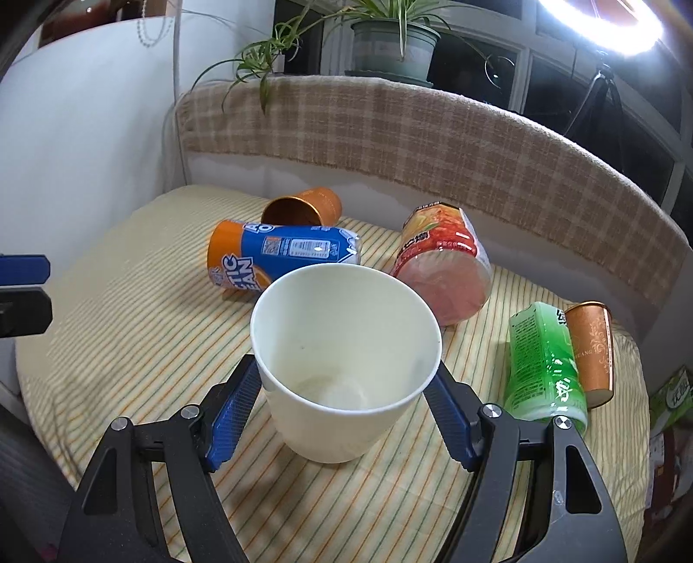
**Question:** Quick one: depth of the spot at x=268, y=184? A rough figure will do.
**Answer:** around 40 centimeters

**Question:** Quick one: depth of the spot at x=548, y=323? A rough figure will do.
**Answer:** around 16 centimeters

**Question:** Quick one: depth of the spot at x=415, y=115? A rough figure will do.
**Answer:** around 25 centimeters

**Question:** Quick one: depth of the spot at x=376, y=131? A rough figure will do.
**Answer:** around 28 centimeters

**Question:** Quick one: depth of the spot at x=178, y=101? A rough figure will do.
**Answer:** around 35 centimeters

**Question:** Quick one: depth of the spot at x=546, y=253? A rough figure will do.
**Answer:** around 27 centimeters

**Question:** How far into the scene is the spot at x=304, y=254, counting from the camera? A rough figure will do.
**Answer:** around 19 centimeters

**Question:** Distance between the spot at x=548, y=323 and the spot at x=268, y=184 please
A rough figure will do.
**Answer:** around 42 centimeters

